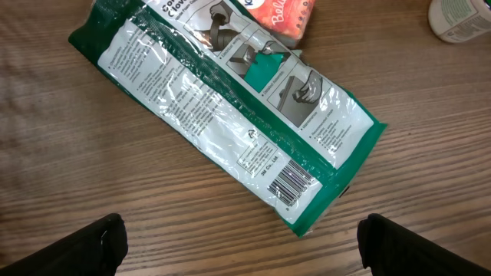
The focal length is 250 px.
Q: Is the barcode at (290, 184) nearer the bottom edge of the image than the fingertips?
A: No.
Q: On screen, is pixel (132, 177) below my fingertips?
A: No.
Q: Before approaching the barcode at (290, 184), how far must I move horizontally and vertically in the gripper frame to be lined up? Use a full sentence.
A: To center the barcode at (290, 184) on the tool axis, the gripper moves 4.1 centimeters right and 6.7 centimeters down.
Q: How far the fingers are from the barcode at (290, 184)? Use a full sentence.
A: Right now, the barcode at (290, 184) is 14.2 centimeters from the gripper tips.
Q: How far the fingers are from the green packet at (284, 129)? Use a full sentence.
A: Right now, the green packet at (284, 129) is 14.0 centimeters from the gripper tips.
